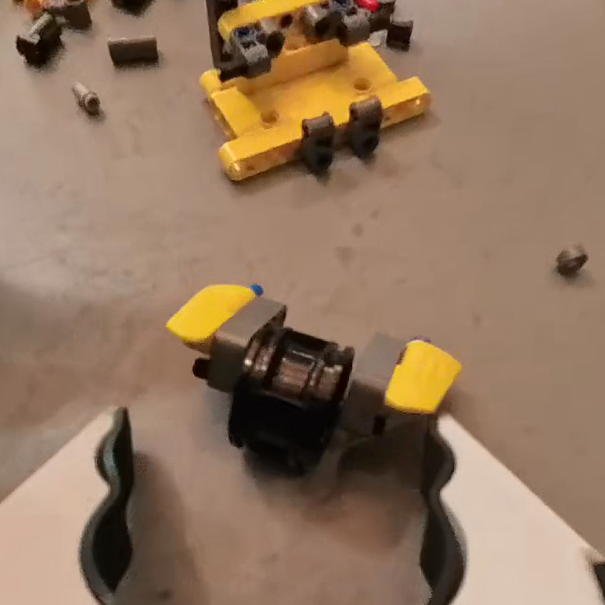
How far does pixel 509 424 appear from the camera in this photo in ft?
0.52

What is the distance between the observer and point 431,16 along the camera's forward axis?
0.26 metres

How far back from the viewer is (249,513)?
143 millimetres

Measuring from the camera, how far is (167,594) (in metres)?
0.13

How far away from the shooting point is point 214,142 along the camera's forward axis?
22.1cm

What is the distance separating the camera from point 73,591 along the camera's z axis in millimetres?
76

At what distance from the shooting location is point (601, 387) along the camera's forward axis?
167 millimetres

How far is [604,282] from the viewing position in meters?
0.19
